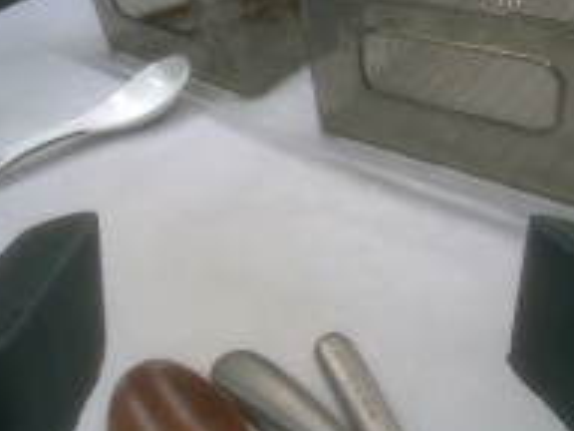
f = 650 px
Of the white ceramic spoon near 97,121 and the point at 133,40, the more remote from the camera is the point at 133,40.
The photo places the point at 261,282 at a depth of 26 centimeters.
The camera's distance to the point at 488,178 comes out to 28 centimeters.
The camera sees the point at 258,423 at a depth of 21 centimeters.
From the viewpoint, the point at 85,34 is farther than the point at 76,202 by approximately 15 centimeters.
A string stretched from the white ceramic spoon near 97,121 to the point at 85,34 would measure 14 centimeters.
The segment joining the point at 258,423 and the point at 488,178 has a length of 14 centimeters.
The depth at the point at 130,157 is 34 centimeters.
